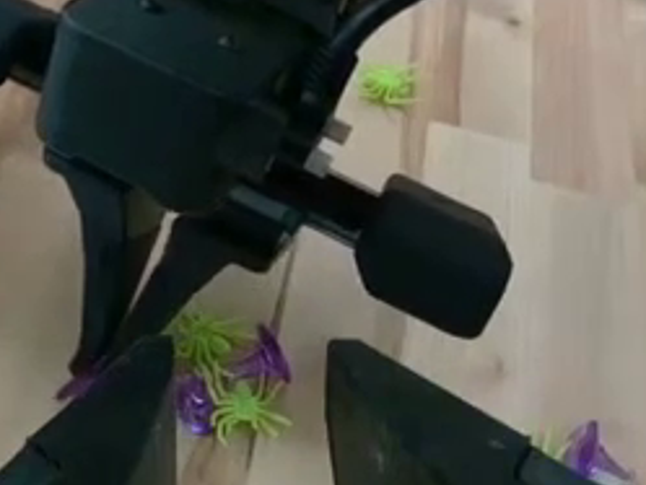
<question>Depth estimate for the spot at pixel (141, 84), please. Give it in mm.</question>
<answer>169 mm.</answer>
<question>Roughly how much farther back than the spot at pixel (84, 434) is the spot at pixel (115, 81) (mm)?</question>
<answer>97 mm.</answer>
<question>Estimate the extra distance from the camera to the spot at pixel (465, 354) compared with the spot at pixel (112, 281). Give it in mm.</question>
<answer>62 mm.</answer>
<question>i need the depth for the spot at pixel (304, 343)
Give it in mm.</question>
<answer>299 mm.</answer>
